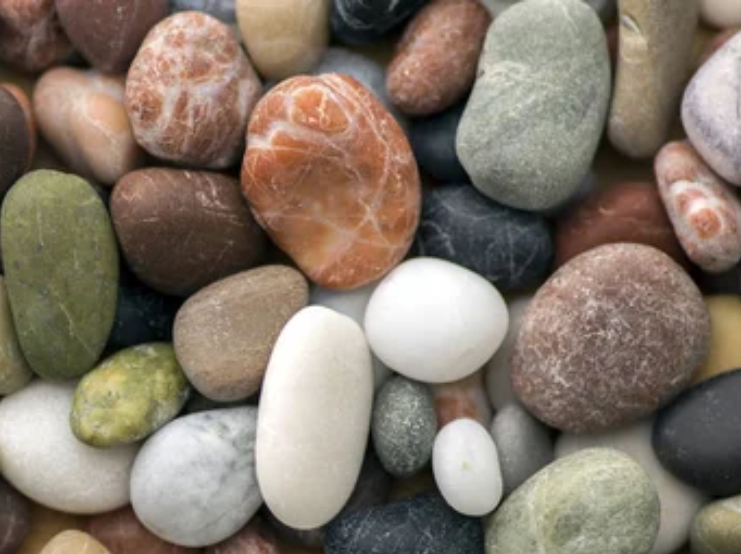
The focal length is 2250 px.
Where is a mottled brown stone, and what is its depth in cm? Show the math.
Pixel: (609, 340)
Edges: (524, 405), (687, 277)
Apparent size = √((687 - 524)² + (405 - 277)²) = 207 px
Actual size ≈ 3.7 cm
Distance = focal length · actual size / apparent size = 2250 · 3.7 / 207 = 40.2 cm
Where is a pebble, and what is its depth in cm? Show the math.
Pixel: (331, 179)
Edges: (290, 79), (372, 279)
Apparent size = √((372 - 290)² + (279 - 79)²) = 216 px
Actual size ≈ 4.0 cm
Distance = focal length · actual size / apparent size = 2250 · 4.0 / 216 = 41.7 cm
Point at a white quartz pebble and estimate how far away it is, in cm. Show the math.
Pixel: (314, 418)
Edges: (300, 526), (329, 309)
Apparent size = √((329 - 300)² + (526 - 309)²) = 219 px
Actual size ≈ 4.0 cm
Distance = focal length · actual size / apparent size = 2250 · 4.0 / 219 = 41.1 cm
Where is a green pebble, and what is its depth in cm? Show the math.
Pixel: (59, 272)
Edges: (51, 172), (68, 376)
Apparent size = √((68 - 51)² + (376 - 172)²) = 205 px
Actual size ≈ 3.8 cm
Distance = focal length · actual size / apparent size = 2250 · 3.8 / 205 = 41.7 cm
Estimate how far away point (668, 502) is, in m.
0.41
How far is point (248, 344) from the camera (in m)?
0.42
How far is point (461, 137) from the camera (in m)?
0.41
